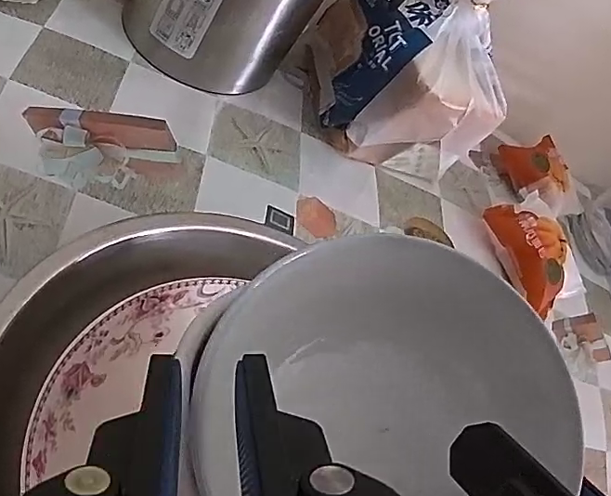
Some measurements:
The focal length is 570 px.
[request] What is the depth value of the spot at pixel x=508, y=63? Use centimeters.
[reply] 52.8 cm.
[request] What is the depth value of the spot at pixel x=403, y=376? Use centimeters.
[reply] 17.4 cm.
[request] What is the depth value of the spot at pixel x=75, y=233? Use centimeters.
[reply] 27.7 cm.
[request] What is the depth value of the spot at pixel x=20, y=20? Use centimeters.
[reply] 32.8 cm.
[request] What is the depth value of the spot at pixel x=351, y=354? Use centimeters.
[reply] 16.8 cm.
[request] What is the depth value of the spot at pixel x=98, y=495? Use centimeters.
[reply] 7.4 cm.
